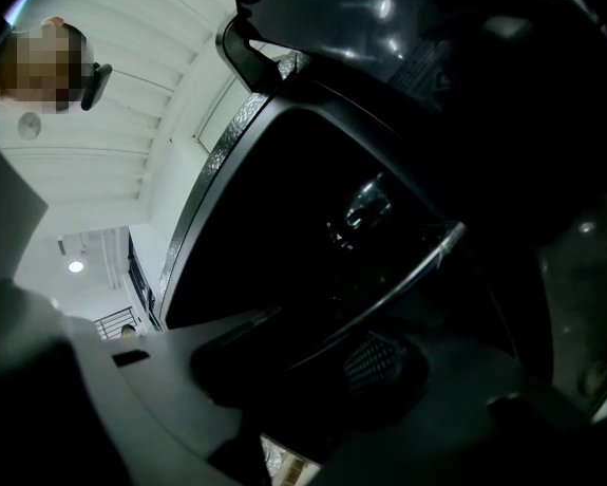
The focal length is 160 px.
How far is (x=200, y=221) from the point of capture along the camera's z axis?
4.06 inches

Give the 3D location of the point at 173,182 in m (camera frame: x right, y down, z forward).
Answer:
(-1.233, -0.547, 1.200)

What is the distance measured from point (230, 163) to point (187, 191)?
143.2 cm

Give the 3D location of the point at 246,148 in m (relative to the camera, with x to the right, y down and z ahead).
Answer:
(-0.033, -0.053, 0.079)

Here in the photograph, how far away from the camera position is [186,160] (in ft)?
3.404

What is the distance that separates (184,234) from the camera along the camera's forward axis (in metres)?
0.114

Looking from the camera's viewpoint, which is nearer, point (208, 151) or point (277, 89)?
point (277, 89)

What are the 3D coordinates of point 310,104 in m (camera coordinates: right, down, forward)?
(0.003, -0.069, 0.063)

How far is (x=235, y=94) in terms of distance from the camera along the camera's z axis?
0.954 metres

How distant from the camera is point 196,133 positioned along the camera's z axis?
118.2 cm

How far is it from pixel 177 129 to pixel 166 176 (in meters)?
0.490

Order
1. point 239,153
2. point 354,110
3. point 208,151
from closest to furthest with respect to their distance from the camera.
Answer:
point 354,110 < point 239,153 < point 208,151

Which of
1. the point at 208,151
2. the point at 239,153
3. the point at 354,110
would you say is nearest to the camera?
the point at 354,110

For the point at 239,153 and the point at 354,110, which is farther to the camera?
the point at 239,153

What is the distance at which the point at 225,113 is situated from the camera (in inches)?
40.59

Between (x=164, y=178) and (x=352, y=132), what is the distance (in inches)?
79.31

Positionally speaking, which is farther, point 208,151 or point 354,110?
point 208,151

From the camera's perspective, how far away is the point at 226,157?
0.279 feet

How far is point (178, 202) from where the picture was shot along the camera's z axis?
1.201m

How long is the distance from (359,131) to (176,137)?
6.044 ft

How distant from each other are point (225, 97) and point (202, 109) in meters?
0.254

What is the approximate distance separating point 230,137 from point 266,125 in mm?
27

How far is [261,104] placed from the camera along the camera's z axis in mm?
70
